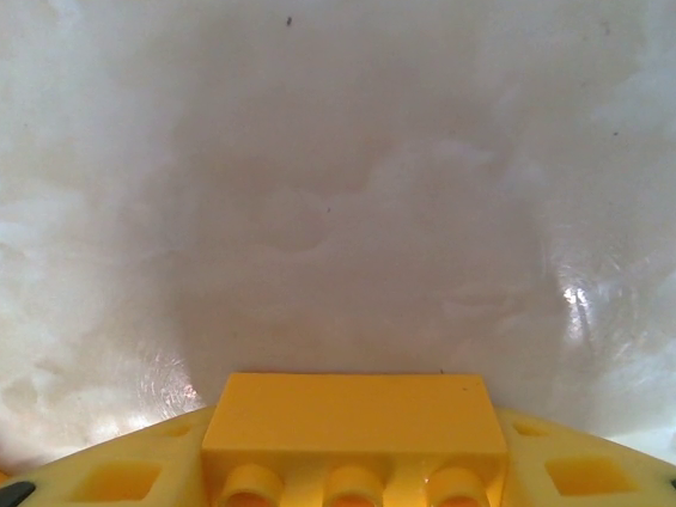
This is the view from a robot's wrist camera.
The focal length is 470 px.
Query: How far away from the viewer does the spot at pixel (x=103, y=440) sit?
Result: about 102 millimetres
Query: How far away from the viewer does the table seen at (x=343, y=142) sit?
Result: about 73 millimetres
Query: How far away from the viewer does the yellow brick seen at (x=353, y=411) sit?
Result: about 80 millimetres
Query: How far away from the viewer does the spot at pixel (x=674, y=291) sit?
Result: about 79 millimetres
Query: How far away from the viewer does the spot at pixel (x=577, y=99) sit?
Result: about 68 millimetres
